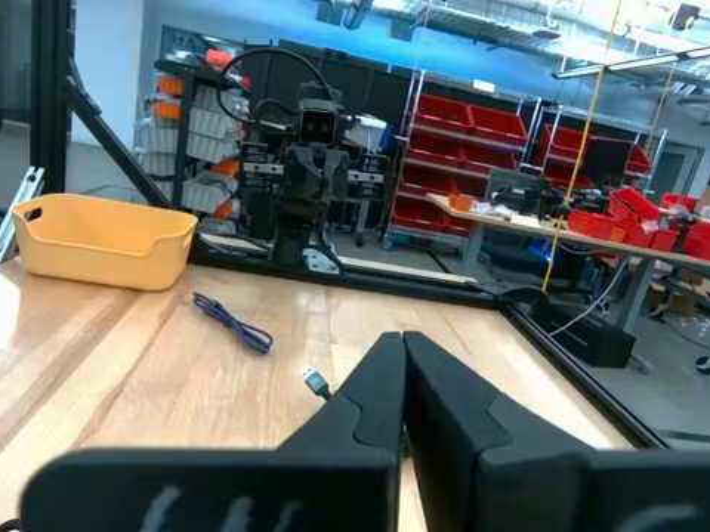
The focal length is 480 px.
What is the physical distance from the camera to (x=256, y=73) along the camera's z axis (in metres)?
3.761

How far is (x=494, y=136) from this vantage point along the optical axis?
13.648 feet

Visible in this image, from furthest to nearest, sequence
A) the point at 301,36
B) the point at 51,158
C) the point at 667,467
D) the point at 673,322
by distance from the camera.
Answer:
the point at 301,36, the point at 673,322, the point at 51,158, the point at 667,467

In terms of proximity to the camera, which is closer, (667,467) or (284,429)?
(667,467)

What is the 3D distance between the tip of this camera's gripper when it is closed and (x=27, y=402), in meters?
0.362

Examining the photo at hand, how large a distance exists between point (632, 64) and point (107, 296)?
17.501 feet

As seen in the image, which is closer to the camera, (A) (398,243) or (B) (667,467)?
(B) (667,467)

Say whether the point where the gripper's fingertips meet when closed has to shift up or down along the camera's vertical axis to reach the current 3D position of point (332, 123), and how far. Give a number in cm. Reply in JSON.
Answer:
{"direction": "up", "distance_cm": 18.9}

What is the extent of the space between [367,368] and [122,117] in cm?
504.3

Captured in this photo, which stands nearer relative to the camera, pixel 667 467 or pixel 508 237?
pixel 667 467

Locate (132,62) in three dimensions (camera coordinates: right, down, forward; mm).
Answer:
(-2029, -1853, 4335)

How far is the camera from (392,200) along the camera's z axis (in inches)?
167.52

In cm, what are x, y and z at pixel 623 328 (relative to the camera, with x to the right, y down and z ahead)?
(166.7, 39.1, 296.6)

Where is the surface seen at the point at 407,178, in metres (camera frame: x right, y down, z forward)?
(0.463, -0.776, 4.245)

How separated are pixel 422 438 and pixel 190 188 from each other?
2733 millimetres

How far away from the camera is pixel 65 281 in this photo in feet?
1.850

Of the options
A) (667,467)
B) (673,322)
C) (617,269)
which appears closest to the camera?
(667,467)

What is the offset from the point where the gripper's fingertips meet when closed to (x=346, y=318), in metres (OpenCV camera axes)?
(-0.021, 0.050, 0.519)

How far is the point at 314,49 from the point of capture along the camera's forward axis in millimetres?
4289

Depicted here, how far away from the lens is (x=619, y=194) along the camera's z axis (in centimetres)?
266.6

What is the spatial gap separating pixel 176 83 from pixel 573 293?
3243 millimetres

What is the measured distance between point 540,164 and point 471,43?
1465 mm

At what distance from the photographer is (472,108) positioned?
4128mm

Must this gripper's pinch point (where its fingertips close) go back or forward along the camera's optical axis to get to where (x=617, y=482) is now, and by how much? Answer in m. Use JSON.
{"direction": "back", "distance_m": 0.074}

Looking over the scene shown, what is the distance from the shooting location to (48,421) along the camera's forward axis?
33.8 centimetres

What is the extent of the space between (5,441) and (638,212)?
2913 mm

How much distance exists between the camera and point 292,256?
0.739m
